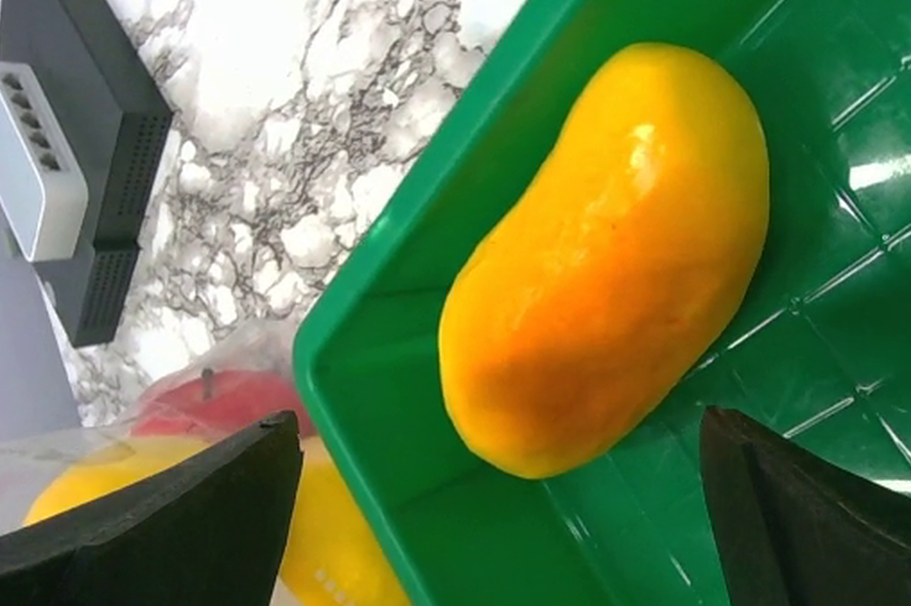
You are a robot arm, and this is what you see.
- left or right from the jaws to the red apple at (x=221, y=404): left
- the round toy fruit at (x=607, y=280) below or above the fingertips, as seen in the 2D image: above
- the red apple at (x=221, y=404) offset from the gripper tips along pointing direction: 4 inches
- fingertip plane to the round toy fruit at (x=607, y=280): 1 inch
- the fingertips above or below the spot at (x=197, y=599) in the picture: above
